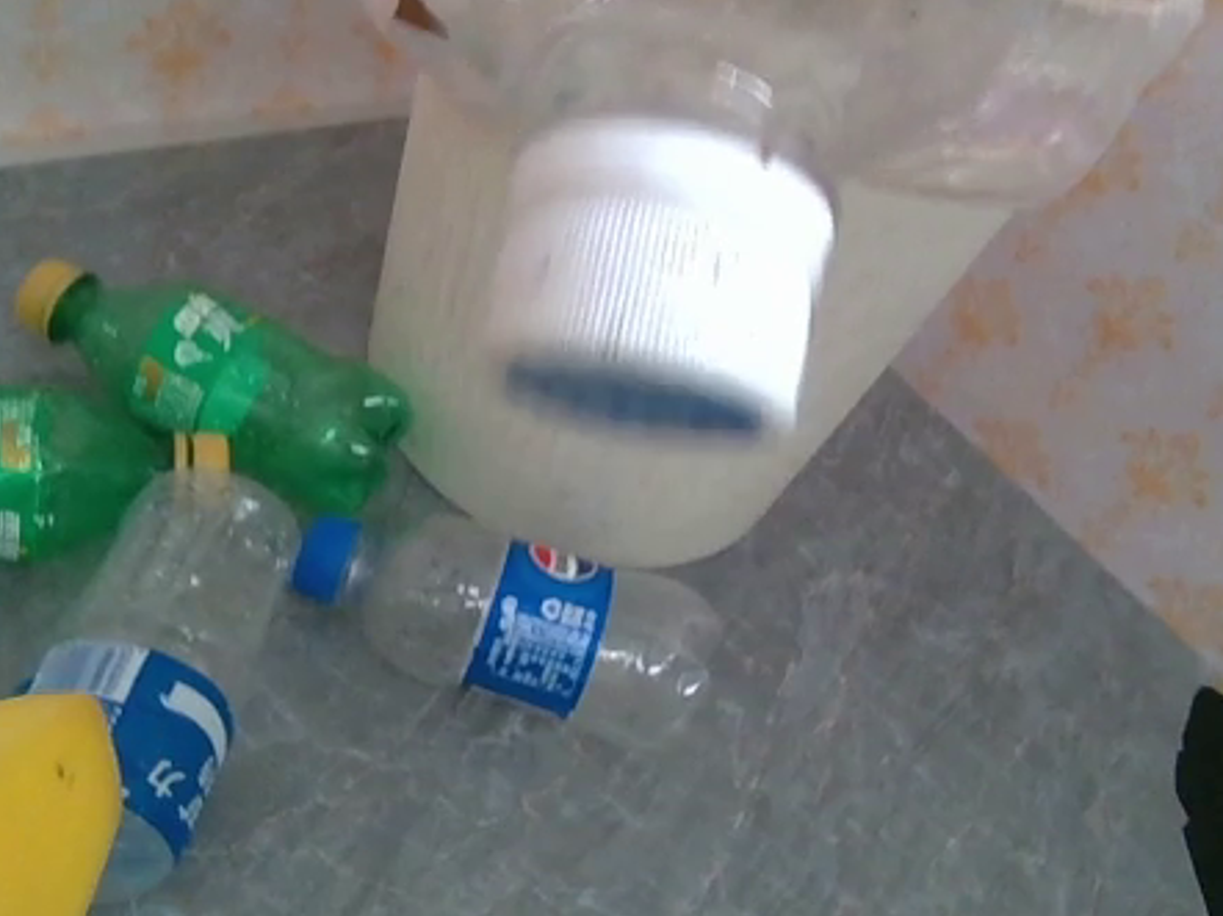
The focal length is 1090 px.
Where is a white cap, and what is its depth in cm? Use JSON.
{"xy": [659, 264], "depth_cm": 9.3}
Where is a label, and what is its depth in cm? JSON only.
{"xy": [538, 646], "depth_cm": 38.4}
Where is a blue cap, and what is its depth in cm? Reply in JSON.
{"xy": [327, 549], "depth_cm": 39.5}
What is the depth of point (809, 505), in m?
0.560
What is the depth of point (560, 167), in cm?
10.0
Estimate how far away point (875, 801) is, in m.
0.443
